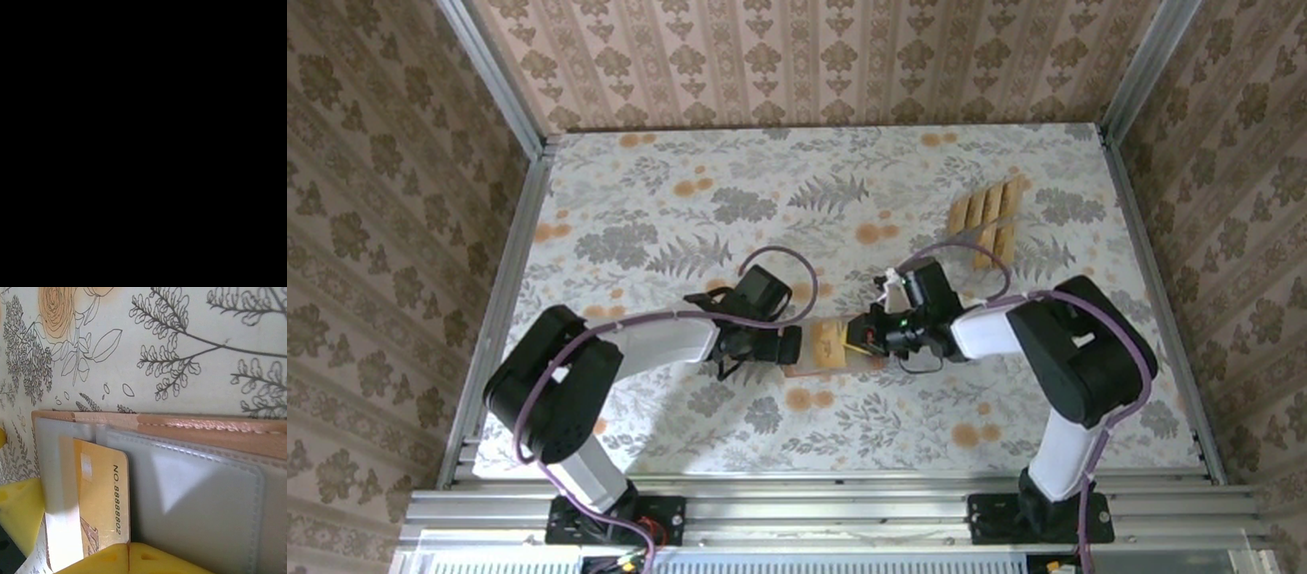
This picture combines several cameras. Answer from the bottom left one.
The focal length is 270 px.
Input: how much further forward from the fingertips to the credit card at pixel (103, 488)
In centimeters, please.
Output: 2 cm
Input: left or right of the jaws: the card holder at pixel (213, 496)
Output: right
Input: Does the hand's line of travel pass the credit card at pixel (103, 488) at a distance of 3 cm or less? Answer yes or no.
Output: yes
